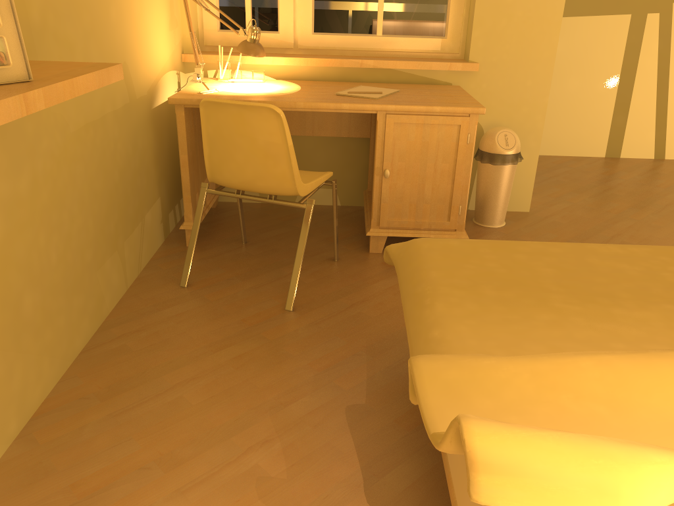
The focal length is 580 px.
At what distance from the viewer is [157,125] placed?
2763 millimetres

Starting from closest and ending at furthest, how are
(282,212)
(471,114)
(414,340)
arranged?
(414,340), (471,114), (282,212)

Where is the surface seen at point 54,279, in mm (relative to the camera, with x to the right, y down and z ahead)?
(-880, 81, 1817)

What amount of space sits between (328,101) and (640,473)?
2.04m

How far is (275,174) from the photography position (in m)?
2.28

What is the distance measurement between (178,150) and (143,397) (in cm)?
166

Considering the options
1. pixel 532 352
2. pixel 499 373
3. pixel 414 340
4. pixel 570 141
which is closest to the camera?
pixel 499 373

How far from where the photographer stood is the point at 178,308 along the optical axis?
91.0 inches

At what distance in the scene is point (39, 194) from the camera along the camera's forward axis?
1.71 metres

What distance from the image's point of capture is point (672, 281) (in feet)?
5.53

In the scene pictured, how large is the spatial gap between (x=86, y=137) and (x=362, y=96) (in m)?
1.23

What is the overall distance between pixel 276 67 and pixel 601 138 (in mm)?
2880

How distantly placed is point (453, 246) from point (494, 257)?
140 mm

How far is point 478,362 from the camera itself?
1.20 m

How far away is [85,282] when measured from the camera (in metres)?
2.05

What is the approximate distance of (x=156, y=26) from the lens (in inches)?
106

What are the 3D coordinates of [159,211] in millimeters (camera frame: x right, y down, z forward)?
(-862, -203, 2838)

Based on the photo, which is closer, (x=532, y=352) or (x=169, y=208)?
(x=532, y=352)

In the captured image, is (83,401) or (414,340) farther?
(83,401)

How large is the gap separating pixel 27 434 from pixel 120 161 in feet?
3.64

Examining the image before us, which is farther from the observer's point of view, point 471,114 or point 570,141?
point 570,141

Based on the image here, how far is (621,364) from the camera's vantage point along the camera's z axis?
3.91ft

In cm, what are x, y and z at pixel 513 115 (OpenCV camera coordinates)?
(98, -76, 325)
